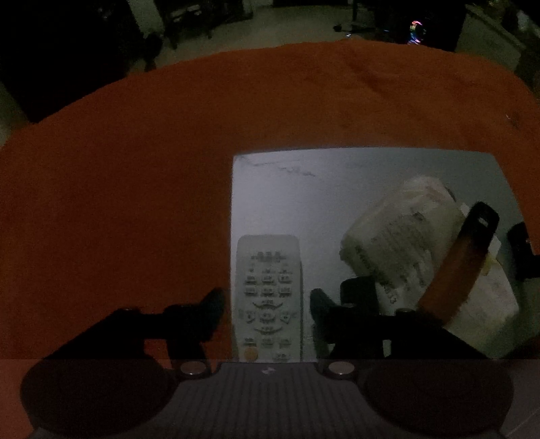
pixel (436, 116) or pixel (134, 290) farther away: pixel (436, 116)
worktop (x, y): (134, 168)
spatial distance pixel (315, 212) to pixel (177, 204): 17.5 cm
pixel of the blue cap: not in the image
